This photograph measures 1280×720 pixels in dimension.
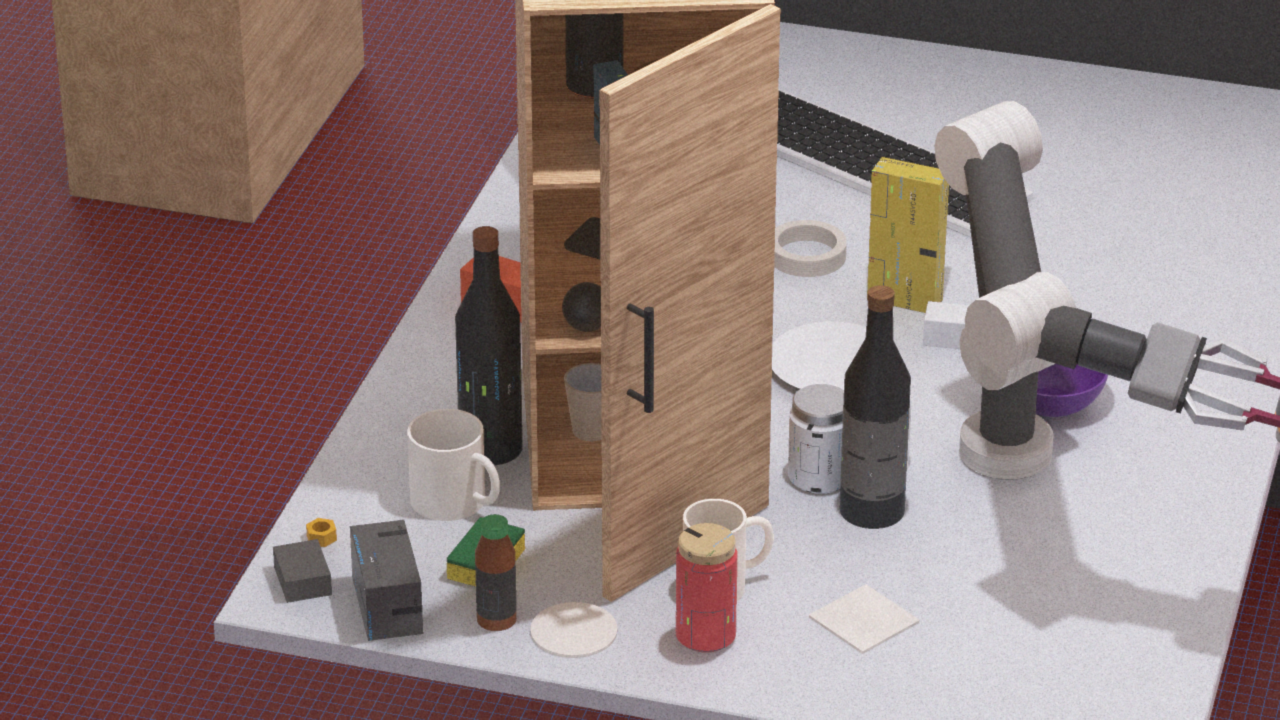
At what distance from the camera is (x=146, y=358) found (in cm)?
608.4

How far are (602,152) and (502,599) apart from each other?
55.7cm

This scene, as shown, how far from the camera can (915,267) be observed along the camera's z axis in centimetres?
487.4

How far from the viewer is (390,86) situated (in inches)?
267.84

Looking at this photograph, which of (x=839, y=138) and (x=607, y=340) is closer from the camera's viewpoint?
(x=607, y=340)

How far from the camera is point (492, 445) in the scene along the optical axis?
461.0 centimetres

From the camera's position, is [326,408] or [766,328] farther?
[326,408]

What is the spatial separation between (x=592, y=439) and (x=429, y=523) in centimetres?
24.6

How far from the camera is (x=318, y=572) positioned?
4400 mm

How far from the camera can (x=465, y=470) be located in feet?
14.769

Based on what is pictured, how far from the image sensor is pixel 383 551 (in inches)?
171.59

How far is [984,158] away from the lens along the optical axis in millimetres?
4406

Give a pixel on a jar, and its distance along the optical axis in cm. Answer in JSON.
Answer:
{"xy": [706, 587], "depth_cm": 426.8}

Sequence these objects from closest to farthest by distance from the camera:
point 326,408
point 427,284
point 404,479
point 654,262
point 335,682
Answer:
point 654,262 < point 404,479 < point 427,284 < point 335,682 < point 326,408

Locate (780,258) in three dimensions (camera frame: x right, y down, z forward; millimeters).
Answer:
(179, -130, 4978)

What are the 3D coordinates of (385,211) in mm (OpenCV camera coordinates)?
(-421, -246, 6453)

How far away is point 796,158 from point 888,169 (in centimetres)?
39.1

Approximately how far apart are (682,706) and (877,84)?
140.1 centimetres
